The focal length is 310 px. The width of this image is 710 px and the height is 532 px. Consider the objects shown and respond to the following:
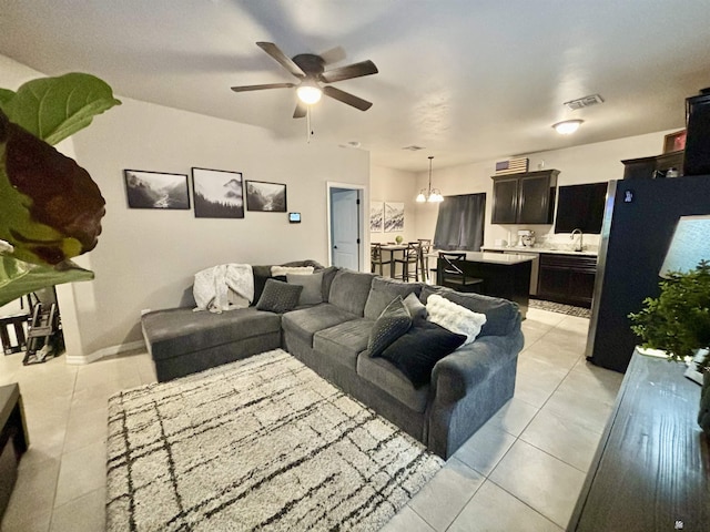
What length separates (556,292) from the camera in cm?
488

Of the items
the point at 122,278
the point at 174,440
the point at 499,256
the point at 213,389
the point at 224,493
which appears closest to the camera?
the point at 224,493

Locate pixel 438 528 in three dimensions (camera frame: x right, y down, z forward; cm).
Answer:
(38, 120, 141)

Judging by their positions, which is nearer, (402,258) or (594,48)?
(594,48)

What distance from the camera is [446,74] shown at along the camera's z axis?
2.52 m

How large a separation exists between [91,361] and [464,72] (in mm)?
4262

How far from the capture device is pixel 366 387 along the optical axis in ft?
7.07

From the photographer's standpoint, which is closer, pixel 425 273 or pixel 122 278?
pixel 122 278

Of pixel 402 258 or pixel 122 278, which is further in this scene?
pixel 402 258

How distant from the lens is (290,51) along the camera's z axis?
221cm

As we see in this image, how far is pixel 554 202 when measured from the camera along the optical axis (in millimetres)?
5164

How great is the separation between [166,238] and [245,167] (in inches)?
48.3

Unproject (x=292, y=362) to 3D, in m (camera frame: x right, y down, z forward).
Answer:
(-0.59, 0.91, 2.86)

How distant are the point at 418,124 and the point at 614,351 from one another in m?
3.09

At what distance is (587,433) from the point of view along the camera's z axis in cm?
198

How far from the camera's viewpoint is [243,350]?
2.94m

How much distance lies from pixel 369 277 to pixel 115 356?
2.67 metres

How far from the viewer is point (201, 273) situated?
3348 millimetres

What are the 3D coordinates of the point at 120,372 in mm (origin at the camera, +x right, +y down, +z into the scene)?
(-2105, 960, 2750)

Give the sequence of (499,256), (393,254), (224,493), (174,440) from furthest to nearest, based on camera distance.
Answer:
(393,254) → (499,256) → (174,440) → (224,493)

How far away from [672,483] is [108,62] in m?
3.80

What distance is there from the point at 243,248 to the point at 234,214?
17.2 inches

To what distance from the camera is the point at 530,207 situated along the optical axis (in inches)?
207
